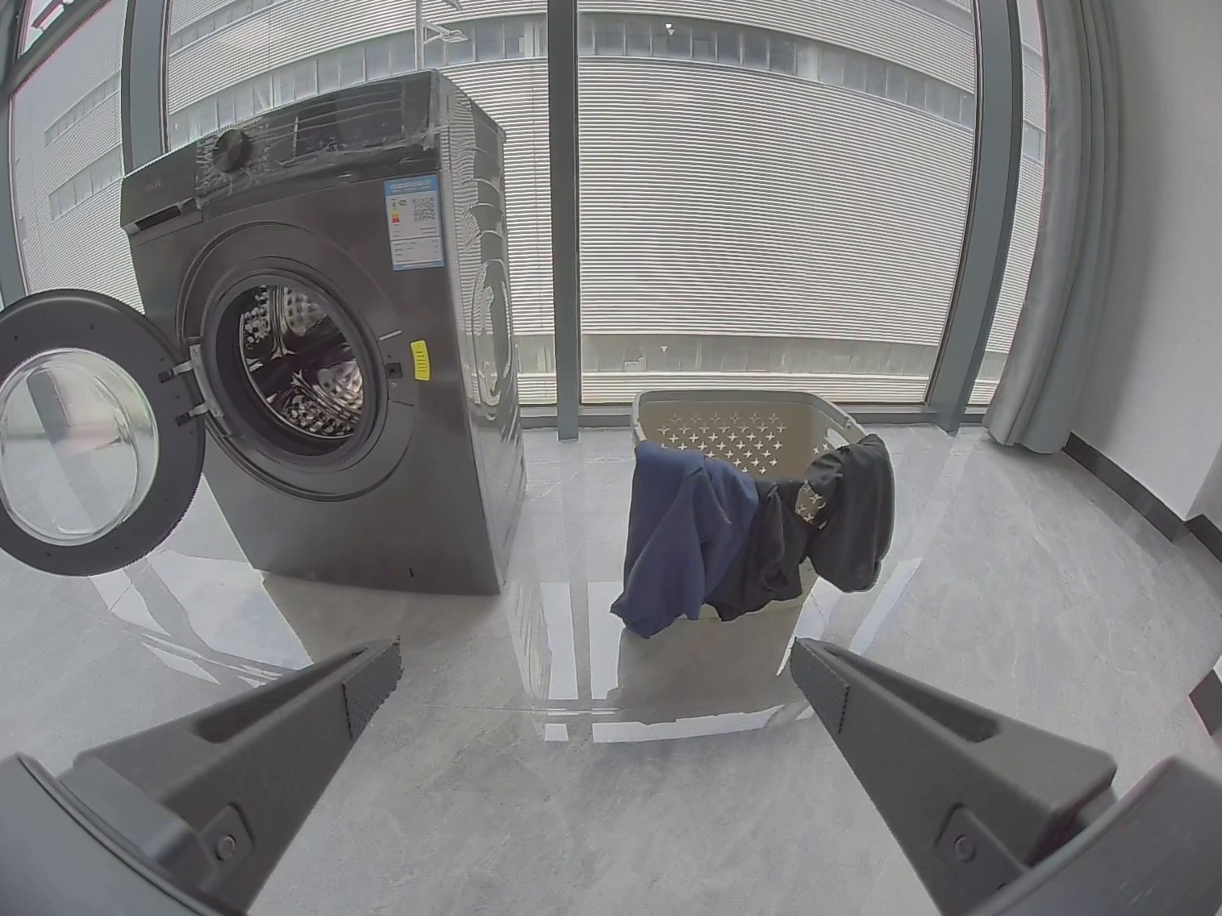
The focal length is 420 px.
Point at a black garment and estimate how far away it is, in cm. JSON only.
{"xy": [855, 482], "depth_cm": 52.3}
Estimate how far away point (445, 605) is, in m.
0.747
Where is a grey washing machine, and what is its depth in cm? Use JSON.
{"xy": [323, 250], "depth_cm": 46.0}
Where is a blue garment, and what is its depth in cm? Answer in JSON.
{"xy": [694, 508], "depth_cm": 52.3}
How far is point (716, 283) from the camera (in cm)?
124.8
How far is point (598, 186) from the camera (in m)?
1.108
